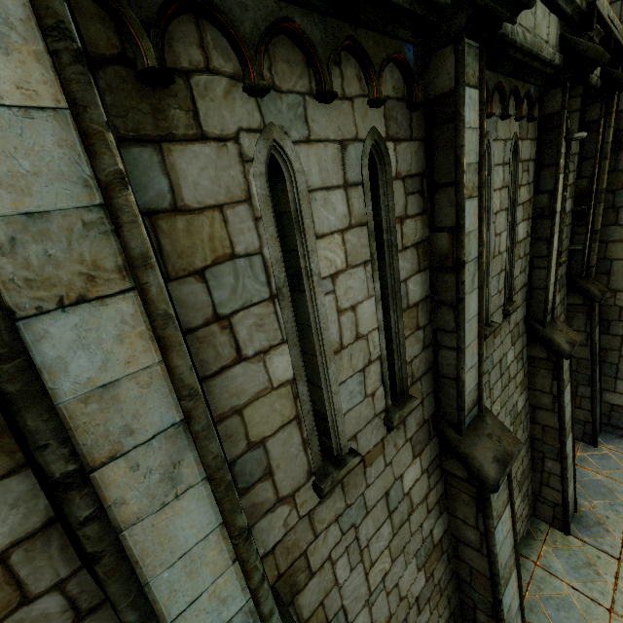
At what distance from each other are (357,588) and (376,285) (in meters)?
2.90

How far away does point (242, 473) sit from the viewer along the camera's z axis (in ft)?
6.56

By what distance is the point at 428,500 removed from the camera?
12.5 feet

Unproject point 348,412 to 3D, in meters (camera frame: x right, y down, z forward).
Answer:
(0.31, 0.86, 2.65)

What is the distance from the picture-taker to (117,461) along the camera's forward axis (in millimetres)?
1233

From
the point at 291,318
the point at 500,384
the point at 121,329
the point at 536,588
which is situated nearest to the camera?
the point at 121,329

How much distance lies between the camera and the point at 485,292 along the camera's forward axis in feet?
14.6

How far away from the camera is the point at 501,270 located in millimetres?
4660

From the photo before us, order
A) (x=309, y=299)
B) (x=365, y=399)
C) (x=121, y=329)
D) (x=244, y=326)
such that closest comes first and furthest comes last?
(x=121, y=329)
(x=244, y=326)
(x=309, y=299)
(x=365, y=399)

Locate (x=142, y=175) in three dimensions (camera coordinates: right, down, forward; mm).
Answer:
(-762, -613, 1406)

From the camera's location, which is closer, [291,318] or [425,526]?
[291,318]

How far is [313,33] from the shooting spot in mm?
1867

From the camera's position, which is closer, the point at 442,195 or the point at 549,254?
the point at 442,195

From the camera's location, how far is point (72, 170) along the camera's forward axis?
1024mm

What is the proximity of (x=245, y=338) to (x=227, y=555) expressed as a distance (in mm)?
1156

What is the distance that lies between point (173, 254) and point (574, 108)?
6.35m

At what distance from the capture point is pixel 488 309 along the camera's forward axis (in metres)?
4.52

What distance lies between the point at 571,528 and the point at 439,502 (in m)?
5.35

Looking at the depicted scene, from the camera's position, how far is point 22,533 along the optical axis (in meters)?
1.29

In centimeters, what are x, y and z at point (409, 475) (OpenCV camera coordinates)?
(109, 183, 348)

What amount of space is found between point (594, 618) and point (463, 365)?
610 centimetres

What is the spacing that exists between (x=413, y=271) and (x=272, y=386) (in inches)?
71.5

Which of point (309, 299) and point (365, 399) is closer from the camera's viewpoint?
point (309, 299)
